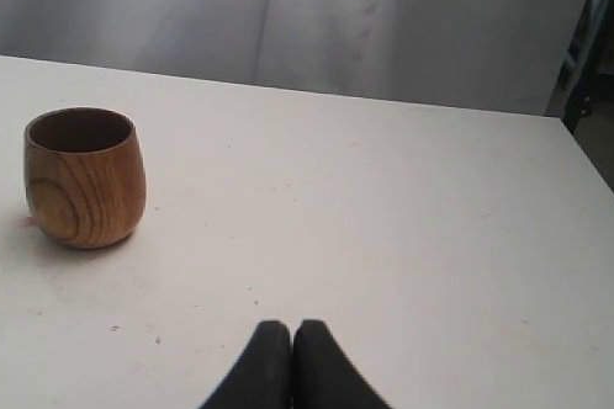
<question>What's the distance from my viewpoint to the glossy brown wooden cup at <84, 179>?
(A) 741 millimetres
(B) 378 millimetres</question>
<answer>(B)</answer>
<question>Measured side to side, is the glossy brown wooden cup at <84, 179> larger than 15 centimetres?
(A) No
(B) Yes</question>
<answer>(A)</answer>
